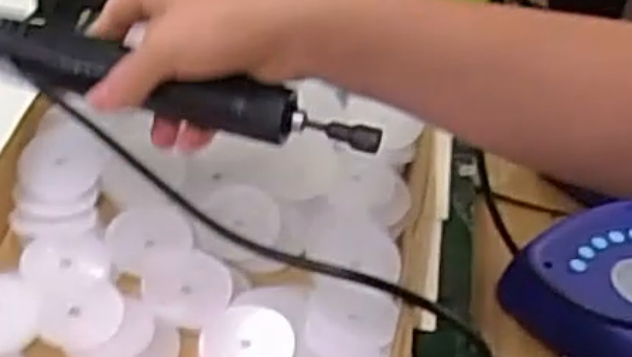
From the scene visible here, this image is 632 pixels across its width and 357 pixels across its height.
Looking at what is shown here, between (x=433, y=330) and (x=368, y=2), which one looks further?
(x=433, y=330)

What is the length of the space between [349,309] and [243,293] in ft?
0.200

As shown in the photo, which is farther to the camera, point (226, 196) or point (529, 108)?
point (226, 196)

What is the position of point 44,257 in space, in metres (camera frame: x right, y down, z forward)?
(-0.156, 0.045, 0.520)

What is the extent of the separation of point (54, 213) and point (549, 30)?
0.300m

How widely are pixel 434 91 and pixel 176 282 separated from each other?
0.596 ft

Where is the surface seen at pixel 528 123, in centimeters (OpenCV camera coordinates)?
(10.9, -2.7, 49.3)

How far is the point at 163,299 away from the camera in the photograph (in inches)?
20.58

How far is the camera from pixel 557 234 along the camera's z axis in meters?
0.722

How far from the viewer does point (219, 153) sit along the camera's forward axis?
0.584 m

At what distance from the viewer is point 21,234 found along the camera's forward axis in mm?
534

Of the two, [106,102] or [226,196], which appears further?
[226,196]

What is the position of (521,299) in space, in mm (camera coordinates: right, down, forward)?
(151, 90, 694)

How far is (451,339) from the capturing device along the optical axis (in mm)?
530

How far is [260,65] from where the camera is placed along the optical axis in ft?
1.621

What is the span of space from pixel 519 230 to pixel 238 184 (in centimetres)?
30.6

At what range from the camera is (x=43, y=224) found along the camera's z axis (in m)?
0.543

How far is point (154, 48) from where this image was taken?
48.8cm

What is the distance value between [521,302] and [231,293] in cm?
26.4

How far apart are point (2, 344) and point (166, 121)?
0.155 m

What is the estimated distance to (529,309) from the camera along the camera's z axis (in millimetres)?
694
